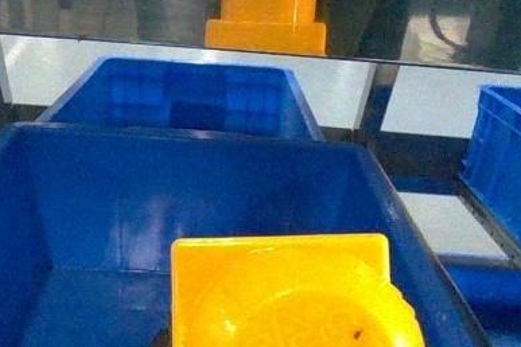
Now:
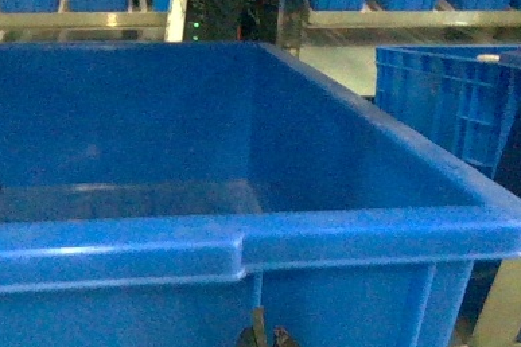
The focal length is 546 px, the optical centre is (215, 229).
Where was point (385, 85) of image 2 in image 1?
[486, 134]
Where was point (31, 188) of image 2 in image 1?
[85, 268]
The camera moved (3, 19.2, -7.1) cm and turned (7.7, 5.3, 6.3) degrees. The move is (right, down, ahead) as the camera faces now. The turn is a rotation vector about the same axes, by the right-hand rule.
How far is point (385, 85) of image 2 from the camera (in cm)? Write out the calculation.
Same point in image 1: (486, 134)
Lens distortion: small
With the camera's turn undone = (486, 134) rotated by (-7.7, -5.3, -6.3) degrees = (414, 186)
Shift in y = 186 − 85 = 101 px
Pixels from centre = 186 − 229 = -43 px
Depth = (focal length × move down − pixels from centre × move ahead) ÷ shift = (546 × 19.2 − (-43) × (-7.1)) ÷ 101 = (10483.2 − 305.3) ÷ 101 = 10177.9 ÷ 101 = 100.8 cm
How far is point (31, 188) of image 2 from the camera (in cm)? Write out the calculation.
Same point in image 1: (85, 268)
Lens distortion: small
With the camera's turn undone = (85, 268) rotated by (-7.7, -5.3, -6.3) degrees = (36, 363)
Shift in y = 363 − 188 = 175 px
Pixels from centre = 363 − 229 = 134 px
Depth = (focal length × move down − pixels from centre × move ahead) ÷ shift = (546 × 19.2 − 134 × (-7.1)) ÷ 175 = (10483.2 − (-951.4)) ÷ 175 = 11434.6 ÷ 175 = 65.3 cm
